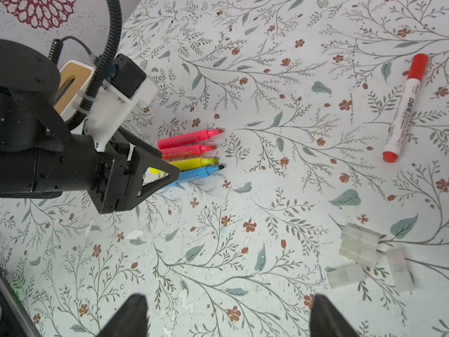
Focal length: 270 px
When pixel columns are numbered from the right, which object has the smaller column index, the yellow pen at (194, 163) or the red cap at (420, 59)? the red cap
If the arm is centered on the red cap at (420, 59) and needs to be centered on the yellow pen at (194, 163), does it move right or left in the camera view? left
